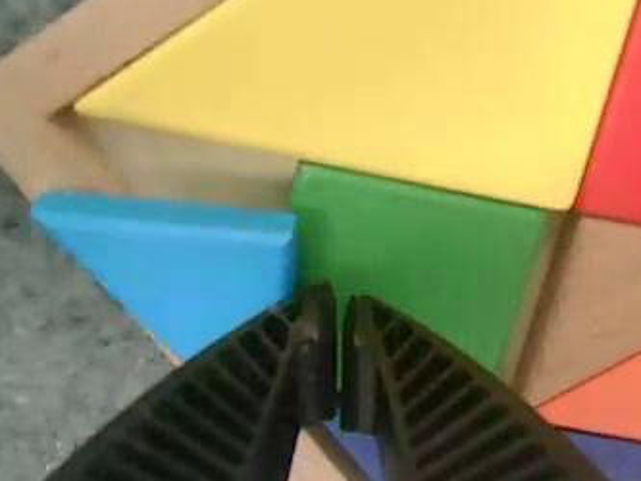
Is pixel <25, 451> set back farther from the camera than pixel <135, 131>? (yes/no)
yes
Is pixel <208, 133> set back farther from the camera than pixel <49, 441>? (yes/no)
no
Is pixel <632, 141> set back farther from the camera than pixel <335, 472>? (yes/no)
no
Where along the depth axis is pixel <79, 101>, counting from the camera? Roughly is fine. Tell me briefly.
Pixel <79, 101> has a depth from the camera of 116 millimeters.
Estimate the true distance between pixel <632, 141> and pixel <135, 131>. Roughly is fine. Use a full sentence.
Pixel <135, 131> lies at a distance from pixel <632, 141> of about 69 millimeters.
